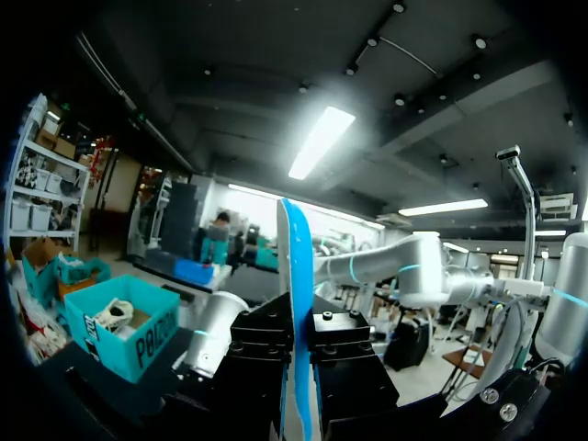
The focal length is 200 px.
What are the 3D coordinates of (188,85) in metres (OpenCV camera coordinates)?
(-1.665, -2.107, 2.005)

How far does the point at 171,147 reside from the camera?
3.128 meters

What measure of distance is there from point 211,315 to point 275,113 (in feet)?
9.175

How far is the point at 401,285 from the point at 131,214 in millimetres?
4578

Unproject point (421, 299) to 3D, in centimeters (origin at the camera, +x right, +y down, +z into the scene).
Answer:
(28.3, 17.3, 36.2)

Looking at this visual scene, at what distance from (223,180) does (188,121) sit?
1.750m

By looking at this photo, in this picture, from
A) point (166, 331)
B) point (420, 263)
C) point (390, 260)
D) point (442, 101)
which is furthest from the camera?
point (442, 101)

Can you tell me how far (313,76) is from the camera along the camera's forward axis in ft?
5.642

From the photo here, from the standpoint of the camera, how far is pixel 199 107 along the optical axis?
2521 millimetres

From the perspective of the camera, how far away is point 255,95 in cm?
217.4

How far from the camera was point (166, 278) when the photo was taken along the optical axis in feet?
4.154

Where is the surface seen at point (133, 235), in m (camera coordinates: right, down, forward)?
(-3.422, 0.210, 2.932)

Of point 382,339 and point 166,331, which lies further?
point 382,339

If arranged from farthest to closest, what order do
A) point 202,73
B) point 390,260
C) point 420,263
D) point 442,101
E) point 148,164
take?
point 148,164 > point 202,73 > point 442,101 > point 390,260 > point 420,263

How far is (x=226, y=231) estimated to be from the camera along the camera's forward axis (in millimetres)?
1997

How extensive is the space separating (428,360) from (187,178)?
5917 mm

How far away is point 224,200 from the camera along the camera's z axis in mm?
4490

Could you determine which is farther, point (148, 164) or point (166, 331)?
point (148, 164)

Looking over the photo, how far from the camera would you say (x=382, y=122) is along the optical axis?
6.946 feet

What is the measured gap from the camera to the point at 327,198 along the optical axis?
4.671 m

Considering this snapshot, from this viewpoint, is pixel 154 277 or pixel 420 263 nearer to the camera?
pixel 420 263

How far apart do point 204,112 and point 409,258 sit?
3.602m

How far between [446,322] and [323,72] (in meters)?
4.211
